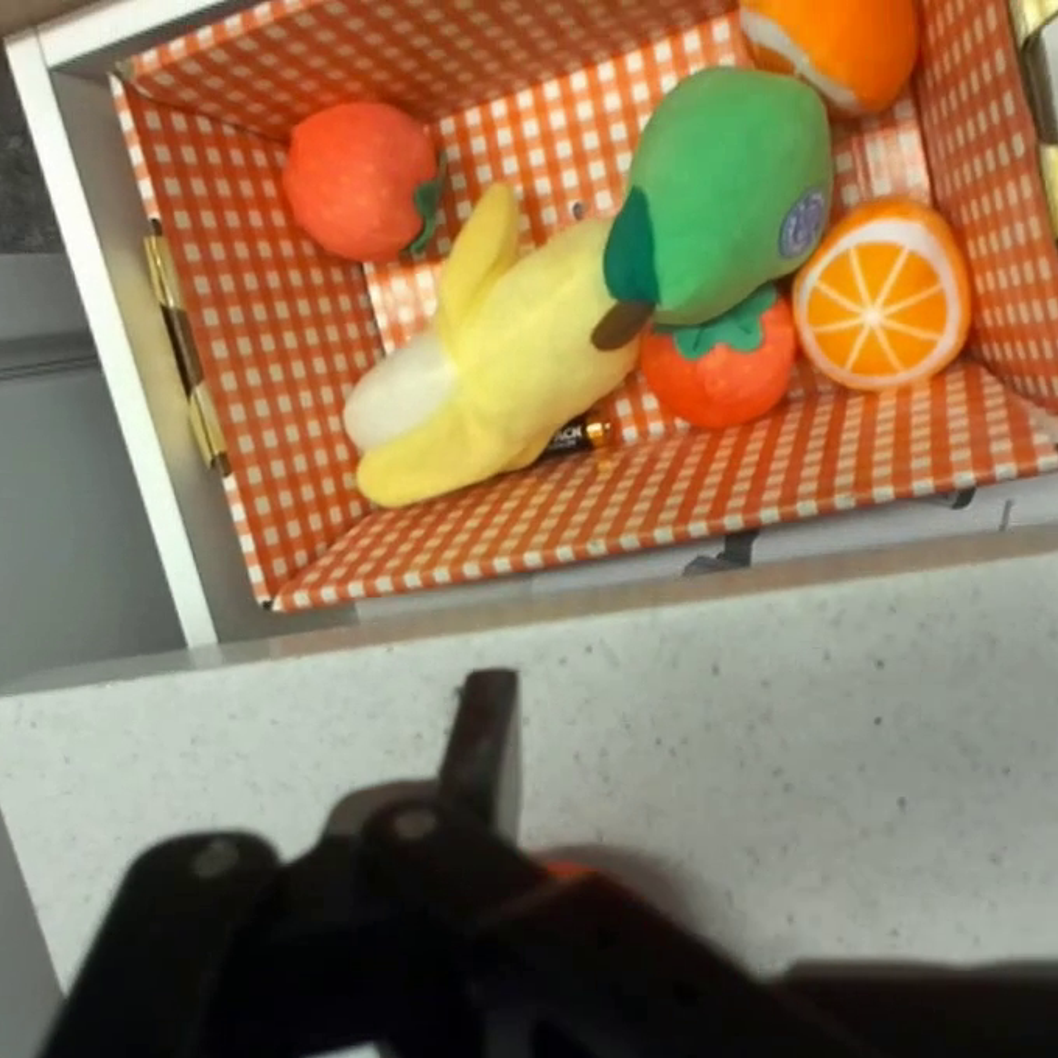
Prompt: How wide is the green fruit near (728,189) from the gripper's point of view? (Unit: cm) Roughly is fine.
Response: roughly 6 centimeters

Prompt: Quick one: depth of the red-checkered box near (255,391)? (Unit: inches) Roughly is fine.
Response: roughly 16 inches

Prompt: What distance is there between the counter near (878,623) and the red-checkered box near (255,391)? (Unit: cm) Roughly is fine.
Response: roughly 24 centimeters

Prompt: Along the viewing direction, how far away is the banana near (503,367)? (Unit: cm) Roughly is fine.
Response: roughly 38 centimeters

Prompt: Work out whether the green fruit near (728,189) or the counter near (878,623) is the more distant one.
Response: the green fruit

